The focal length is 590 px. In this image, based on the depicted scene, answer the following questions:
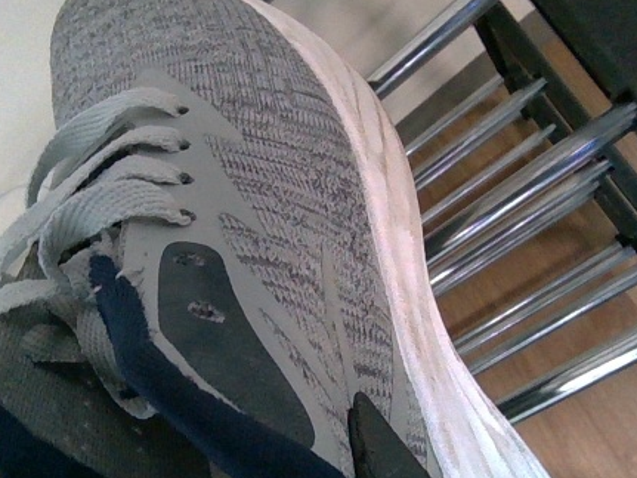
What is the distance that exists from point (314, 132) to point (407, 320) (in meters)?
0.05

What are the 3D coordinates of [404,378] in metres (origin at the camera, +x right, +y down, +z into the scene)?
(0.018, 0.029, 0.121)

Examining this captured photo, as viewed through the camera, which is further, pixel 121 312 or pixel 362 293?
pixel 362 293

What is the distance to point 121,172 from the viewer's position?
0.11 metres

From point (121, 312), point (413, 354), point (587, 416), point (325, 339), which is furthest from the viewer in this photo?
point (587, 416)

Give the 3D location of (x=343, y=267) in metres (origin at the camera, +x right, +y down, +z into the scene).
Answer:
(0.005, 0.006, 0.122)

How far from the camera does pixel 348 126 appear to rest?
0.16 m

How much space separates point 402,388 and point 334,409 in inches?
1.67

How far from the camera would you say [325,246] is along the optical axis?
0.12 meters

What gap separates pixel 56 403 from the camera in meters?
0.10

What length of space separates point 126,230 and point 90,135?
0.138 feet

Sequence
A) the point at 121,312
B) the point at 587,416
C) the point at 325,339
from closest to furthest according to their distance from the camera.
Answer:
the point at 121,312 → the point at 325,339 → the point at 587,416

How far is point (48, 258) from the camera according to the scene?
0.10 meters

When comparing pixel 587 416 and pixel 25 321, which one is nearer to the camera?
pixel 25 321

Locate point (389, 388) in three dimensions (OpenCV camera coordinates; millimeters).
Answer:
(14, 29, 114)

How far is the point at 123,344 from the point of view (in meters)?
0.07

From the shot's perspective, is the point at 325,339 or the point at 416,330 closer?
the point at 325,339

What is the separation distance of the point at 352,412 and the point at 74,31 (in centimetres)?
14.6

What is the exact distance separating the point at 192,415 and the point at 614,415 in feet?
2.32

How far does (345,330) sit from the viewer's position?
110 mm

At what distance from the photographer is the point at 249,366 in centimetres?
8.0

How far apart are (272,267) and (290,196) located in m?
0.03

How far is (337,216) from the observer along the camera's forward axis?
0.432 feet
